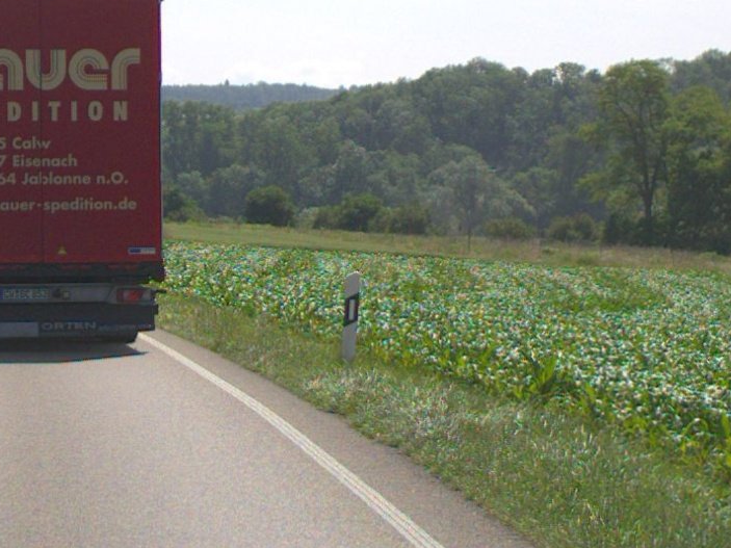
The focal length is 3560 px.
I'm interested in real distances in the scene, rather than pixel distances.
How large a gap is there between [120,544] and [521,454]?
4042mm

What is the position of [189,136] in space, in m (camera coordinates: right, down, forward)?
(-1.79, -1.38, 36.25)

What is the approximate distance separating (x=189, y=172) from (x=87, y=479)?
16744mm

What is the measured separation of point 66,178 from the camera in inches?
1433

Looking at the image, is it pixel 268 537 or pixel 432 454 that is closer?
pixel 268 537

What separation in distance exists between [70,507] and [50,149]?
18.5 m

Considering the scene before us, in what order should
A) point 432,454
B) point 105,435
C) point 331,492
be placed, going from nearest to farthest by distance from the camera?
point 331,492 < point 432,454 < point 105,435

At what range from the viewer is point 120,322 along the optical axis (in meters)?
36.5

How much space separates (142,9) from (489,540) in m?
20.5

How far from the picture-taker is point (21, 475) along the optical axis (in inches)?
799

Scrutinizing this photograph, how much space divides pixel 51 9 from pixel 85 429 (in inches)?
497

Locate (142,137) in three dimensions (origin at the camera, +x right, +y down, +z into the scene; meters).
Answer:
(-2.28, -1.39, 36.48)

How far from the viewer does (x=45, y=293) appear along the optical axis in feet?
121

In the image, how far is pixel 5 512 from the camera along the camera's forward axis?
17.9m

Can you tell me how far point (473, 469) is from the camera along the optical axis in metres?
20.2

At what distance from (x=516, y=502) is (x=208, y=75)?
18.6 m

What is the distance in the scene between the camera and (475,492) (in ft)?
62.9

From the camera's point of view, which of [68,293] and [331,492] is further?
[68,293]

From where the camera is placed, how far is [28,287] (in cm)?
3636

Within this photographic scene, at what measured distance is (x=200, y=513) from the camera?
59.0ft

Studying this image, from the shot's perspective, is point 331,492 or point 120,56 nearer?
point 331,492

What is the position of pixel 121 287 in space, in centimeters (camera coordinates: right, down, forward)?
(-252, 14, 3666)

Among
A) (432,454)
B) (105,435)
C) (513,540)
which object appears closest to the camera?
(513,540)
